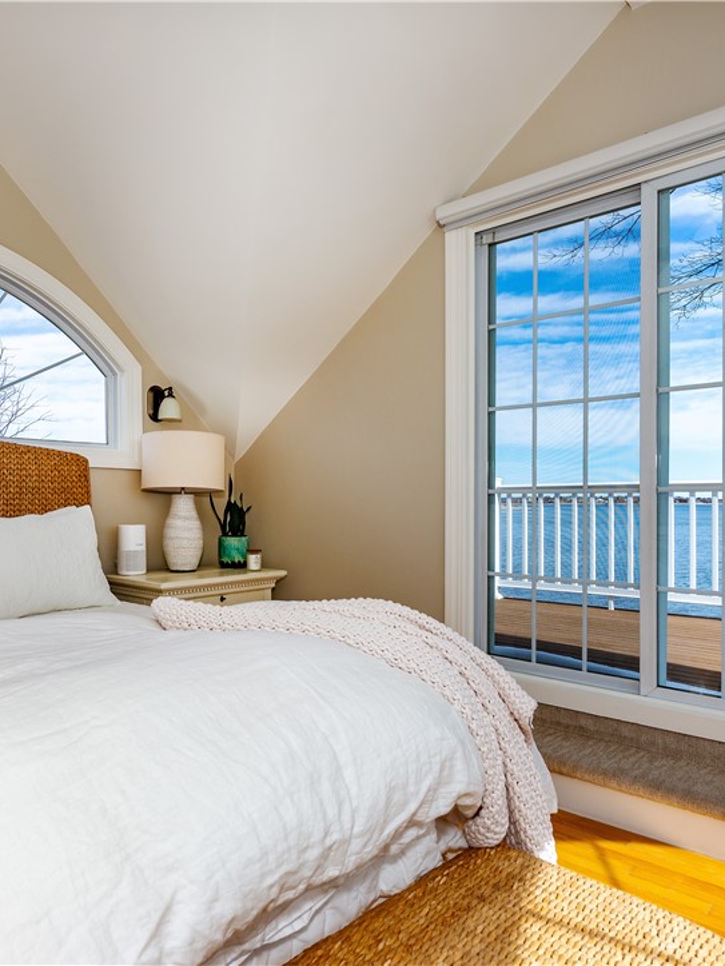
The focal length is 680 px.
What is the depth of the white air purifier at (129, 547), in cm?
341.1
